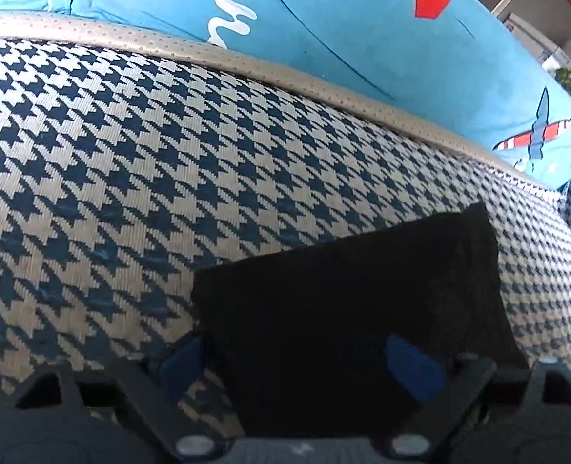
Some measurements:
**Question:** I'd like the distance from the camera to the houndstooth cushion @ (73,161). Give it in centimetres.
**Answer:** 17.1

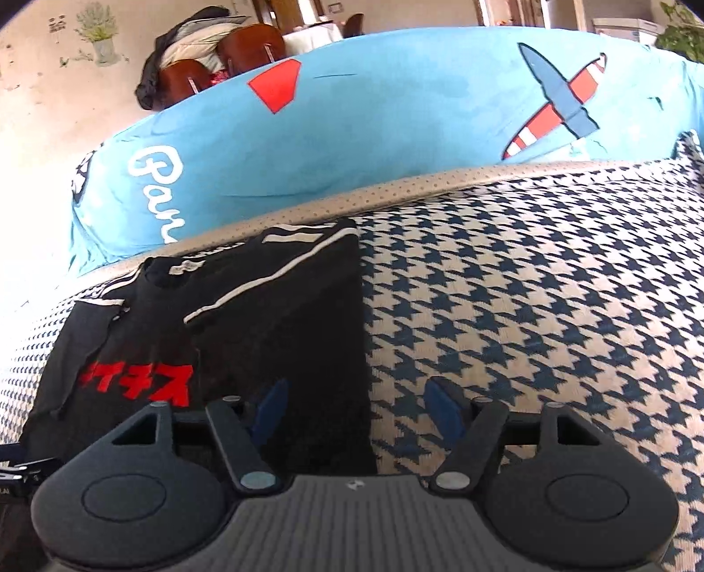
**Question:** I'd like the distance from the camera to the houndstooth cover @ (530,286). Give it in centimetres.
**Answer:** 18.8

